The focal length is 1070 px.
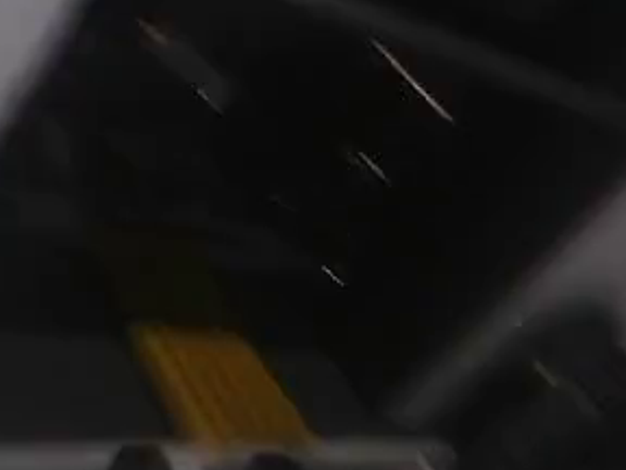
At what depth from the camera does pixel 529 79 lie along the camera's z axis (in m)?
1.63

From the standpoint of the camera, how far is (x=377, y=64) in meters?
1.67

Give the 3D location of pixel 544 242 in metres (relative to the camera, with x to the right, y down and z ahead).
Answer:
(0.361, 0.012, 1.733)

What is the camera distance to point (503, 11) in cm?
162.2

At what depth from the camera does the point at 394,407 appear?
1926 mm

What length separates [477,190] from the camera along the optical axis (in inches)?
70.21

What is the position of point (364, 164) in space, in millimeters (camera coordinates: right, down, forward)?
(83, -117, 1788)

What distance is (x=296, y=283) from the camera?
1916 mm

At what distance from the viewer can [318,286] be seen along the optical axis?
1939 mm

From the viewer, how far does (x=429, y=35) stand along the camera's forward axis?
153.2 cm

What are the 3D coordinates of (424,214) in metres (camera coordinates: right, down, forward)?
(0.187, -0.035, 1.836)

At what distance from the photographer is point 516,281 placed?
176.4cm

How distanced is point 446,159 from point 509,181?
11.2cm
